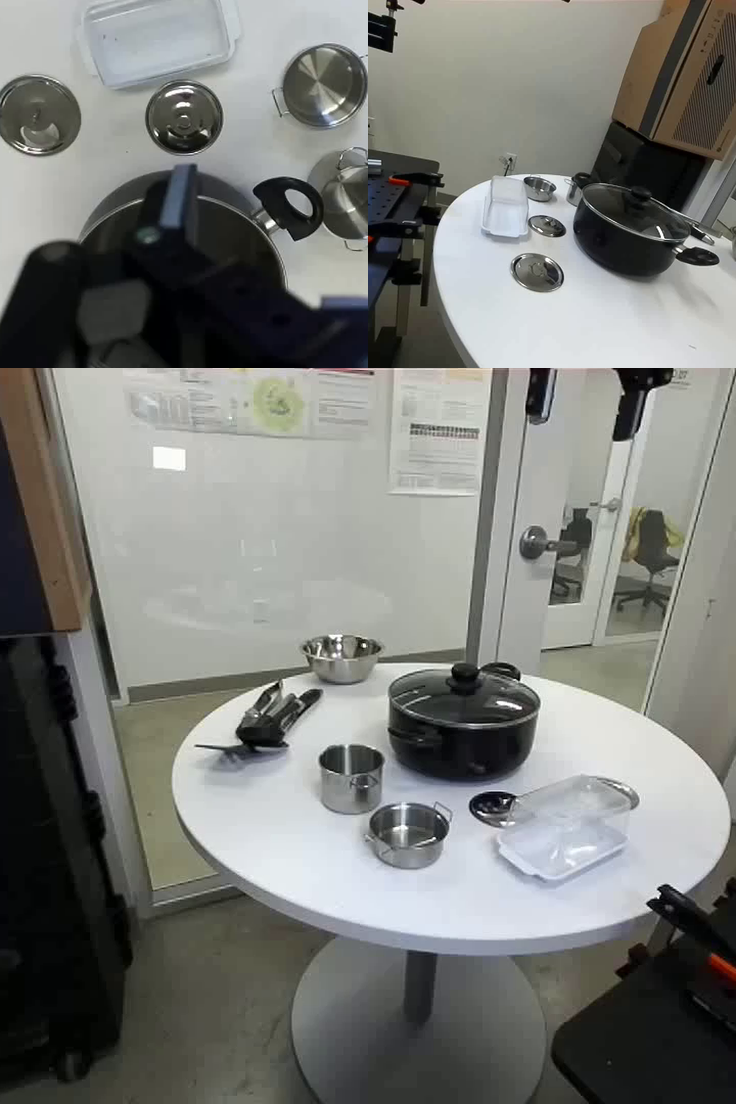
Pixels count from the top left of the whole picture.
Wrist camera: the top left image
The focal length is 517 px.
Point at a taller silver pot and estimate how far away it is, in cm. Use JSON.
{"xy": [359, 203], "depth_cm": 62.0}
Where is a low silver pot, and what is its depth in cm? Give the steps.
Position in the image: (325, 85)
Edges: (300, 121), (349, 48)
Size in the image = √((349 − 300)² + (121 − 48)²) = 88 px
Physical size ≈ 10.2 cm
Distance from the camera = focal length × physical size / size in the image = 517 × 10.2 / 88 = 59.9 cm
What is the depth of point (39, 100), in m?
0.616
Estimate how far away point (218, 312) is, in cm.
8.8
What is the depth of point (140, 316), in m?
0.116
